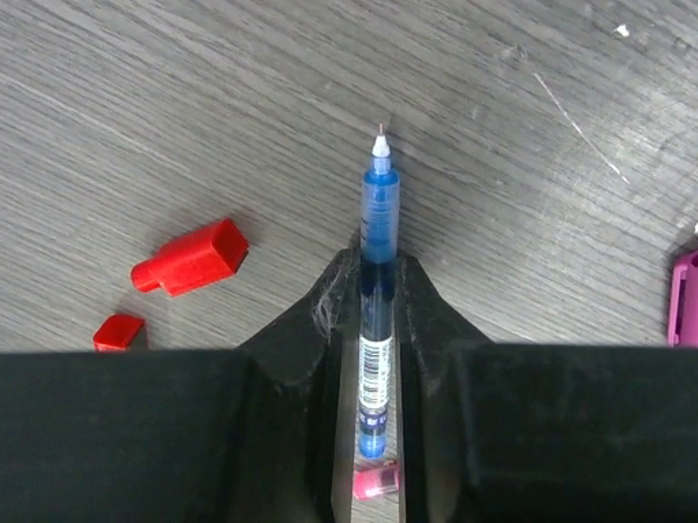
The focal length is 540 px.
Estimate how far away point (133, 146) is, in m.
0.142
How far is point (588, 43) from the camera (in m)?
0.115
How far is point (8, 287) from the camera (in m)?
0.176
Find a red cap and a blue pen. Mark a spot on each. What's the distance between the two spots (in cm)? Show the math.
Red cap: pixel (206, 256), depth ≈ 14.1 cm
Blue pen: pixel (380, 205), depth ≈ 12.8 cm
Gap across the image ≈ 4.8 cm
Depth gap = 14.1 − 12.8 = 1.3 cm
Distance = √(gap across the image² + depth gap²) = √(4.8² + 1.3²) = 5.0 cm
